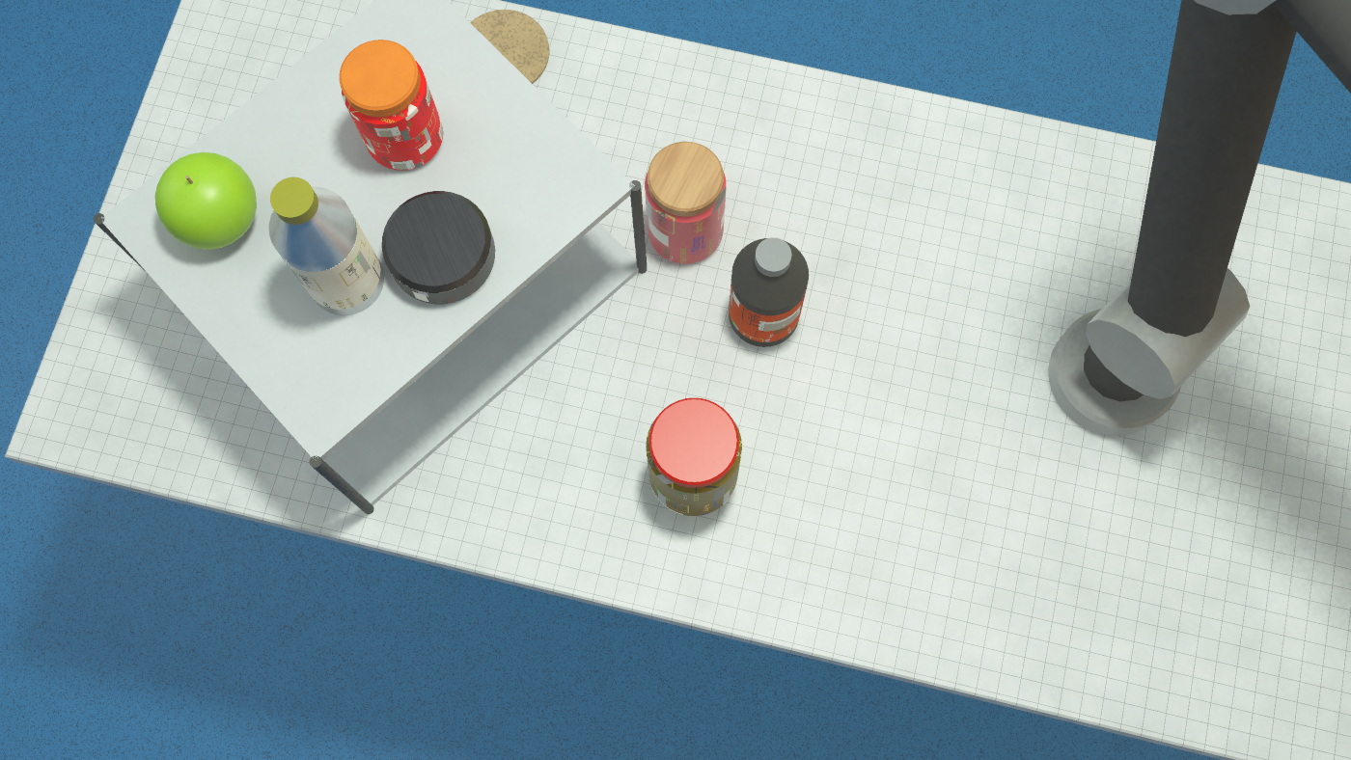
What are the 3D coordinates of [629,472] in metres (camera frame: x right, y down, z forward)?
(-0.041, 0.083, 1.275)

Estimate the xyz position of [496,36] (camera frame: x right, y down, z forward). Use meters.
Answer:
(-0.176, -0.339, 1.395)

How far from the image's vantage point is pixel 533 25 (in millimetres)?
1398

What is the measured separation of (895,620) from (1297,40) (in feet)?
5.017

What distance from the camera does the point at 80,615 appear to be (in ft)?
6.699

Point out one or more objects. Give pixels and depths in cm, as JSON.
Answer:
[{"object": "jar", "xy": [391, 104], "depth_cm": 105.0}]

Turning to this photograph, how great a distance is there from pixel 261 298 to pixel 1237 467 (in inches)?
33.78

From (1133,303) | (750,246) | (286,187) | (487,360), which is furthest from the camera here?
(487,360)

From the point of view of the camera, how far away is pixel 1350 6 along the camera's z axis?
714mm

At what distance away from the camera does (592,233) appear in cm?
132.9

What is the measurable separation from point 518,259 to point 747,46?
1267 mm

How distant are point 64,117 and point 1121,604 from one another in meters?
1.818

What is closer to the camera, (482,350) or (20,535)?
(482,350)

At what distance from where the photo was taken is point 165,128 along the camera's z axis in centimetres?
137.4

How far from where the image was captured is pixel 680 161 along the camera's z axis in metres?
1.223

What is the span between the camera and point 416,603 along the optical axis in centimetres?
204.4

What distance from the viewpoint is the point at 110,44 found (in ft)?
7.547
